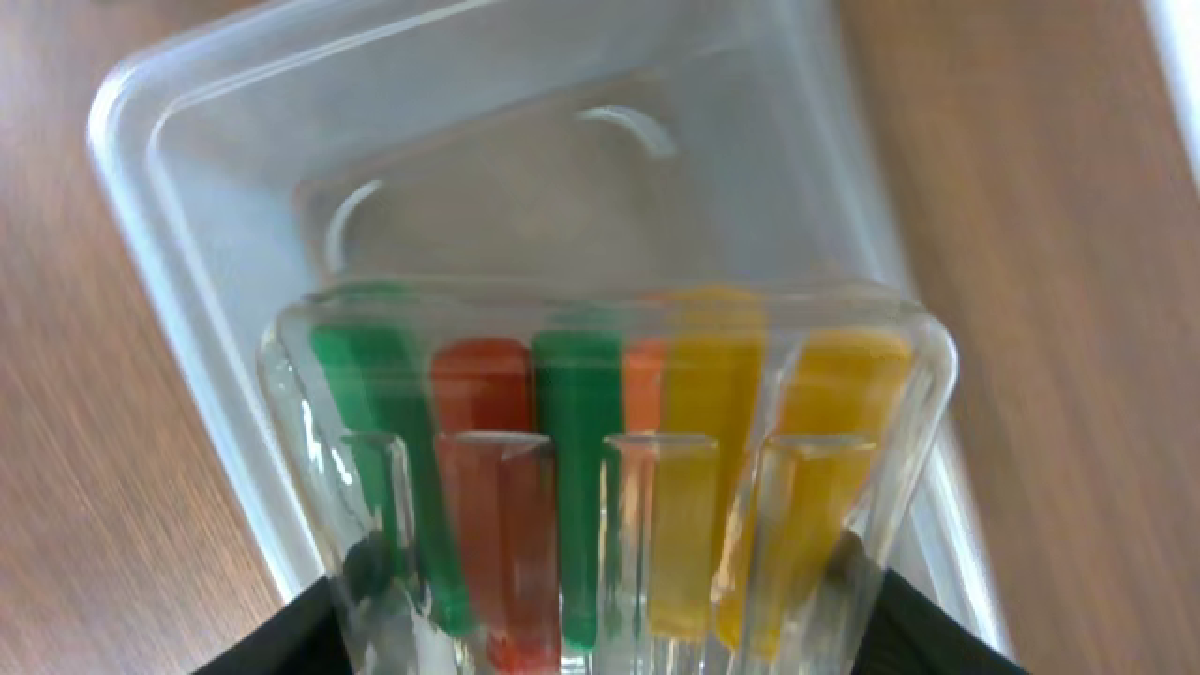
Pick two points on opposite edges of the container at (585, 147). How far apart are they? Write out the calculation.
Physical span ≈ 31.4 cm
Opposite edges: (172, 344), (840, 51)
Span in pixels = √((840 − 172)² + (344 − 51)²) = 729 px
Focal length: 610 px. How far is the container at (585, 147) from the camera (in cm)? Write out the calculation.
Distance = focal length × physical span / span in pixels = 610 × 31.4 / 729 = 26.3 cm
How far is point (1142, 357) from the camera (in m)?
0.31
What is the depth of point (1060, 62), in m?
0.29
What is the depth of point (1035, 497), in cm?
30.4
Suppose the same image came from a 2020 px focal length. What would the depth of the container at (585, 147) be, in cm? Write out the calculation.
Distance = focal length × physical span / span in pixels = 2020 × 31.4 / 729 = 87.0 cm
